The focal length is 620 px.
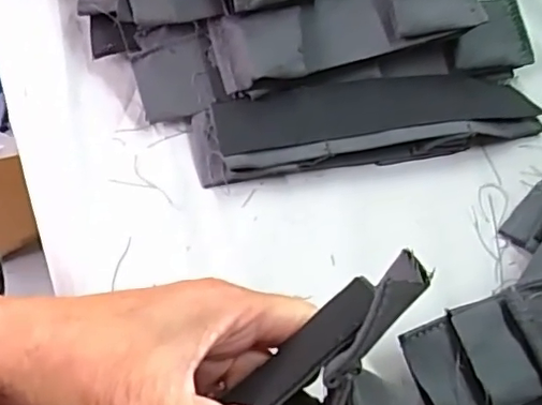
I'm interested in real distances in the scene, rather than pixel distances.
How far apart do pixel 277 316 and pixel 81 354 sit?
7.3 centimetres

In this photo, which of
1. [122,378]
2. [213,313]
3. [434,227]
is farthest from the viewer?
[434,227]

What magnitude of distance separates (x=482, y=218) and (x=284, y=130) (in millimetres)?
114

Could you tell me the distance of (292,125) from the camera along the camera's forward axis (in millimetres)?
334

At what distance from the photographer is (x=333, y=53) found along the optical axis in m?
0.35

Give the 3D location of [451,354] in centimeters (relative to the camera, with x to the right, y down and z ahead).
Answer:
(7.7, 6.5, 26.4)

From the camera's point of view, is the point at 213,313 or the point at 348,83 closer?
the point at 213,313

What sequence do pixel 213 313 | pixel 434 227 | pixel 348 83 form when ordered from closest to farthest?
pixel 213 313
pixel 434 227
pixel 348 83

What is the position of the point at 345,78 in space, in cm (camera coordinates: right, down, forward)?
(4.3, -7.1, 35.4)

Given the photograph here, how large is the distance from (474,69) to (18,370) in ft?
0.98

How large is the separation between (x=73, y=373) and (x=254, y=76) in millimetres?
189

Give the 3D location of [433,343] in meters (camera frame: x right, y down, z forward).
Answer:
(0.070, 0.061, 0.266)

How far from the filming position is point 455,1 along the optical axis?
0.35m

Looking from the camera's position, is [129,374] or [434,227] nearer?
[129,374]

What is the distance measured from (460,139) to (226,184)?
0.434 ft

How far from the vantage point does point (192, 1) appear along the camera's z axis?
338 mm

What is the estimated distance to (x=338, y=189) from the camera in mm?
333

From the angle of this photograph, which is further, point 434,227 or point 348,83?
point 348,83

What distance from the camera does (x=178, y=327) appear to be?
213mm

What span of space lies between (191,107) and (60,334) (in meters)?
0.17

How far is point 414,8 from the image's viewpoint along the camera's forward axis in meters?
0.35

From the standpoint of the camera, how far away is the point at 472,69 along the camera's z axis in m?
0.37

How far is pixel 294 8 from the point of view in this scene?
34.4 centimetres
